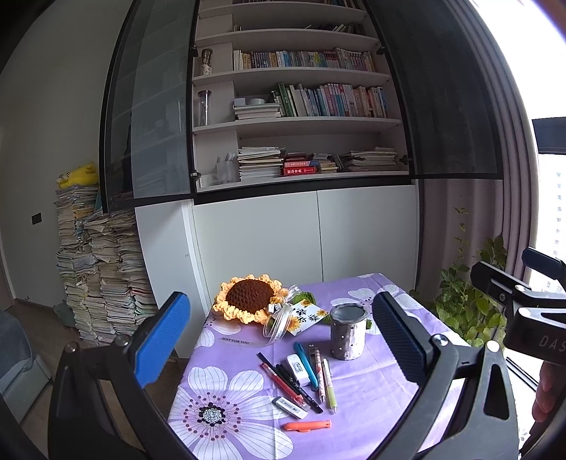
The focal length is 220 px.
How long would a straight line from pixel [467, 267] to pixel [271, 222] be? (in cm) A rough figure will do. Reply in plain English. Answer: They're about 80 centimetres apart.
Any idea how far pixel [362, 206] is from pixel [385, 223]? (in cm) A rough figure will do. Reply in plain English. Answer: roughly 15 centimetres
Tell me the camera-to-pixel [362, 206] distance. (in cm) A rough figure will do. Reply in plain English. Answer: Close to 91 centimetres.
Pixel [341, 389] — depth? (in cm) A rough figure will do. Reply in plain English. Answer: I'd estimate 29 centimetres.
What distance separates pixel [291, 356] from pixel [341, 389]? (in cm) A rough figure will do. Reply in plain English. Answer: About 12 centimetres.
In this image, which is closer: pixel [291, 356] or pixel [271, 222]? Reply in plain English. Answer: Looks like pixel [291, 356].
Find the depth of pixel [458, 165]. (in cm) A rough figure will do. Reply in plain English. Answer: It's about 63 centimetres away.
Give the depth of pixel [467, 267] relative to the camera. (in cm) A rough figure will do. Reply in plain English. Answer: Looks like 58 centimetres.
